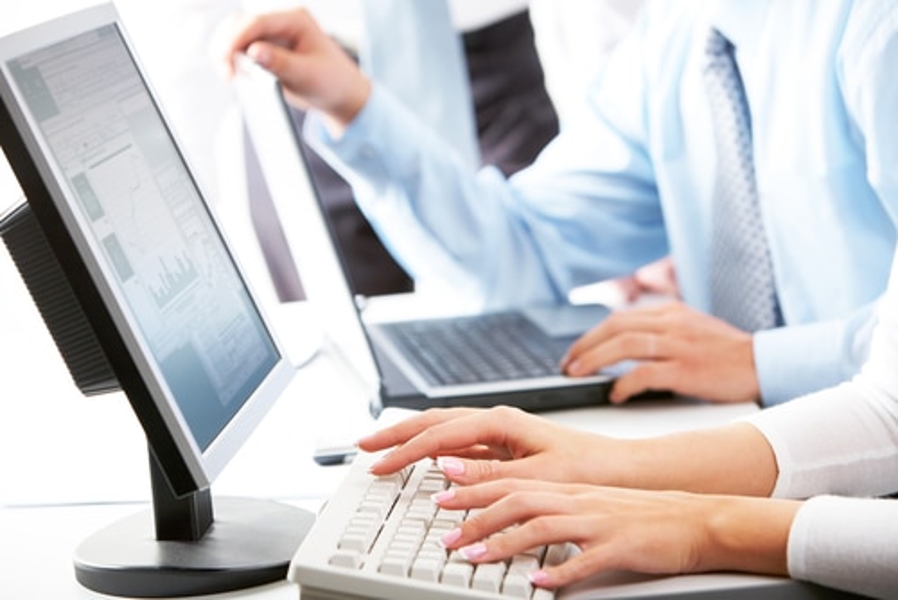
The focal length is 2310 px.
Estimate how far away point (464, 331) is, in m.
2.25
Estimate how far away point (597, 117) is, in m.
2.43
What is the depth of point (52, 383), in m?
2.24
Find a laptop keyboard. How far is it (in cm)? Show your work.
Location: (476, 347)
Edge pixels: (390, 338), (559, 354)
Size in the image = √((559 − 390)² + (354 − 338)²) = 170 px
Physical size ≈ 16.0 cm
Distance = focal length × physical size ÷ size in the image = 2310 × 16.0 ÷ 170 = 217.4 cm
